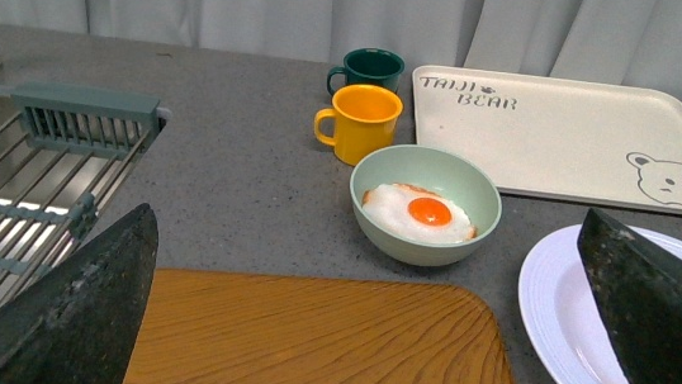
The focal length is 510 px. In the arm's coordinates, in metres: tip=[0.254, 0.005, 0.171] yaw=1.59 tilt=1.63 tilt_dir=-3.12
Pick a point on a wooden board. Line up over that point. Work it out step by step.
Wooden board: pixel (307, 350)
Where the gripper would land: below the image
Error right in the image ~ -0.011 m
Error up in the image ~ 0.169 m
Image right, in the arm's axes = (cos(yaw), sin(yaw)) = (cos(1.59), sin(1.59)) = (-0.019, 1.000)
Image up, in the arm's axes = (-sin(yaw), cos(yaw)) = (-1.000, -0.019)
Move = error right * image right + error up * image up = -0.011 * (-0.019, 1.000) + 0.169 * (-1.000, -0.019) = (-0.169, -0.014) m
Goal = tip + move = (0.254, 0.005) + (-0.169, -0.014) = (0.085, -0.009) m
Distance to move = sqrt((-0.169)**2 + (-0.014)**2) = 0.170 m
Lined up already (within 0.02 m)? 0.170 >= 0.02, so no
